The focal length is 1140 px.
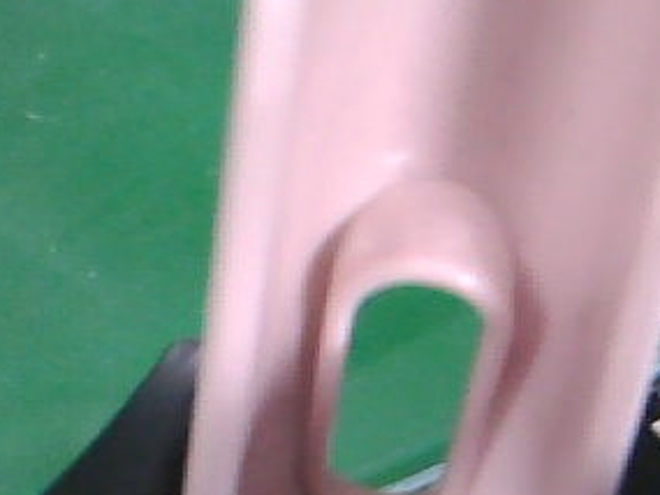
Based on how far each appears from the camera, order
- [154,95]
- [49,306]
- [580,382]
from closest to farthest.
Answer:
[580,382] → [154,95] → [49,306]

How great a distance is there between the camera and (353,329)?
8.10 inches

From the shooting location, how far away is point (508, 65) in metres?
0.102

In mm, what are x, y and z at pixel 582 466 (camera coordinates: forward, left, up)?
(89, -19, -17)

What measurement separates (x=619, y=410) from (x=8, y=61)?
12.0 cm

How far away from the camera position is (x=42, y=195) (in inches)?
7.71

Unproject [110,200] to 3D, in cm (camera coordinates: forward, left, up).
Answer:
(19.4, 3.7, 0.8)

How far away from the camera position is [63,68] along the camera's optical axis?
17.6 centimetres

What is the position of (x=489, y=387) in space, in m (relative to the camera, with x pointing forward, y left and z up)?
(0.104, -0.014, -0.013)

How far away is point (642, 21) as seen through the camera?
9.3 cm

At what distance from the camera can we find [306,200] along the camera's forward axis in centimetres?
10.5

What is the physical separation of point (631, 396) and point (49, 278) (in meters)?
0.141

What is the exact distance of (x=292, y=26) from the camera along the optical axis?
9.8 cm

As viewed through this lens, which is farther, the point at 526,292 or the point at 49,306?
the point at 49,306

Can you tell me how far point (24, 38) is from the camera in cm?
17.2

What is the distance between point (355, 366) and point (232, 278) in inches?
4.58

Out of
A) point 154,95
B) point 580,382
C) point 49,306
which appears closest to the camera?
point 580,382

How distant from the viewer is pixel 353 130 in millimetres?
105

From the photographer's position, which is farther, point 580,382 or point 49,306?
point 49,306

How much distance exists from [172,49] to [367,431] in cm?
9.1

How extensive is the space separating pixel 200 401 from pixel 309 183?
22mm
